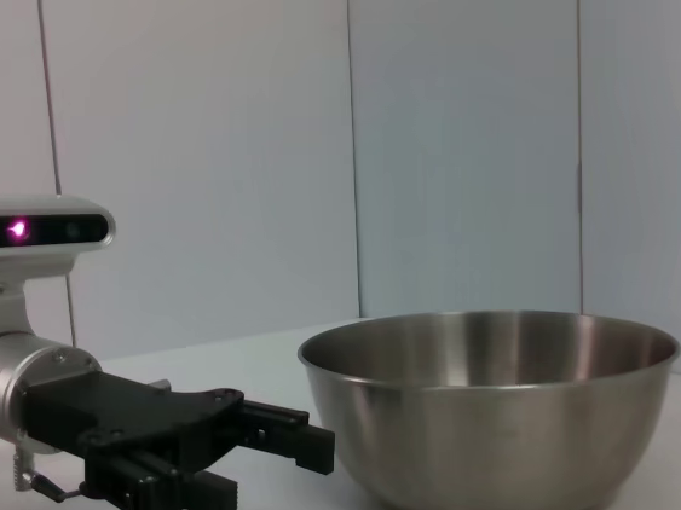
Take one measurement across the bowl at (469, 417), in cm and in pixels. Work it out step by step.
Physical size: about 18.2 cm
Edge pixels: (323, 422), (658, 416)
Size in pixels = sqrt((658 - 323)^2 + (422 - 416)^2) = 335 px
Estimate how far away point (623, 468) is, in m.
0.389
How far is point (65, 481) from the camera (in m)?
0.506
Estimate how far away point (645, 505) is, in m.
0.416
